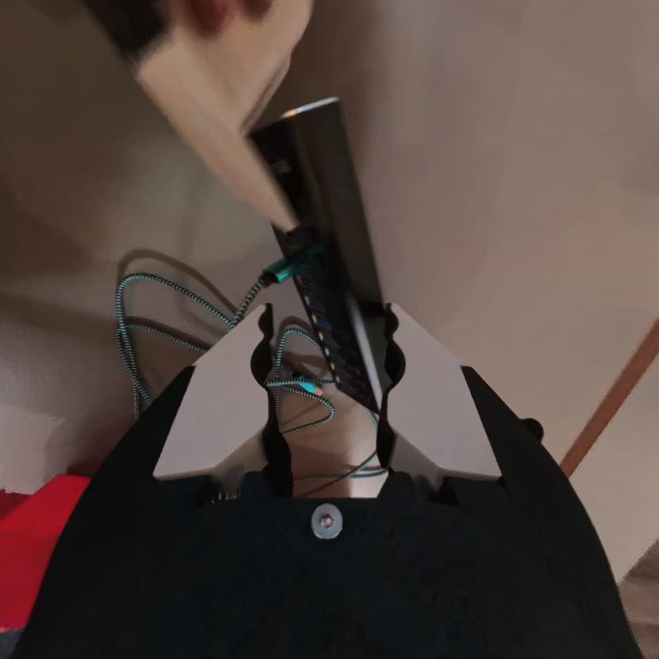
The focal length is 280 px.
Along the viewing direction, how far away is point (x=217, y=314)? 0.194 m
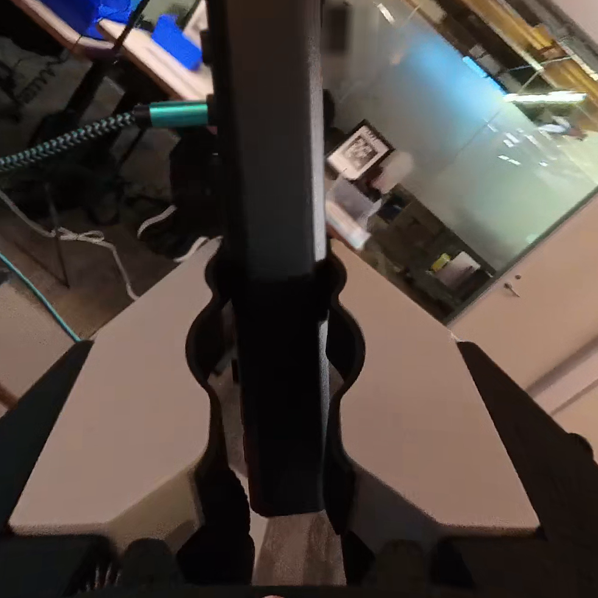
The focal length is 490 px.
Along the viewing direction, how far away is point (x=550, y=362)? 4.237 m
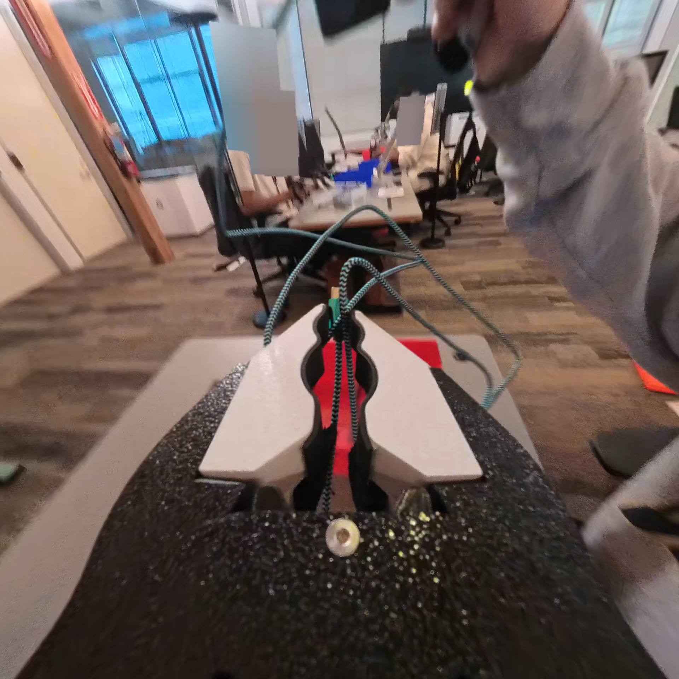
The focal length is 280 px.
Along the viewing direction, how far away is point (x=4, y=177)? 2.906 m
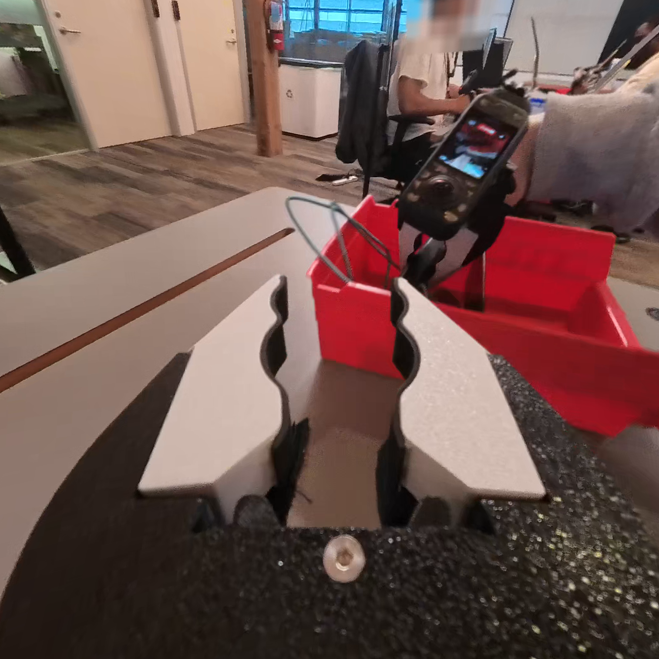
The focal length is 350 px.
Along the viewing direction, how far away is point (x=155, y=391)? 0.083 m
